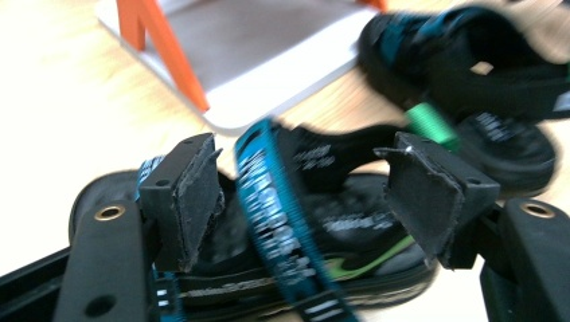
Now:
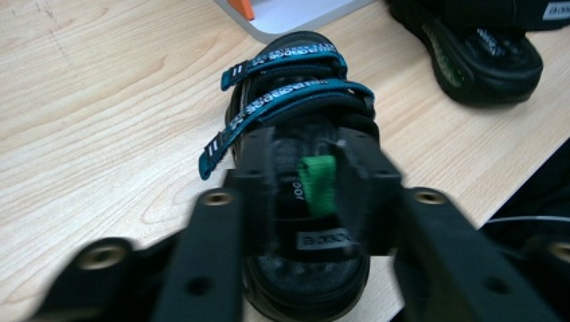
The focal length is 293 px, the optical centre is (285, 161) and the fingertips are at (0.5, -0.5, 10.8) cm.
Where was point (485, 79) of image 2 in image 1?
[496, 173]
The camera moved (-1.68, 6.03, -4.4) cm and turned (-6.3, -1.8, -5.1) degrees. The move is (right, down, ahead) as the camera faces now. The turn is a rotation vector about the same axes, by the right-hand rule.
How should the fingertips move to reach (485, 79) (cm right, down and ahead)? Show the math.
In image 1: (496, 173)
Lens distortion: small
Without the rotation = (496, 173) rotated by (6.3, 1.8, 5.1) degrees = (509, 160)
Disparity in y = 160 - 79 = 81 px
Pixels from centre = 160 - 161 = -1 px
Depth = (focal length * move down - pixels from centre * move ahead) / disparity = (293 * 6.03 - (-1) * (-4.4)) / 81 = (1766.79 - 4.4) / 81 = 1762.39 / 81 = 21.8 cm
Right of the camera: about 15.1 cm
Down from the camera: about -6.2 cm
From the fingertips = (right, down, depth) - fingertips = (15.1, -6.2, 21.8) - (0.5, -0.5, 10.8) = (14.6, -5.7, 11.0) cm
Would closing now pinch that exact spot? no
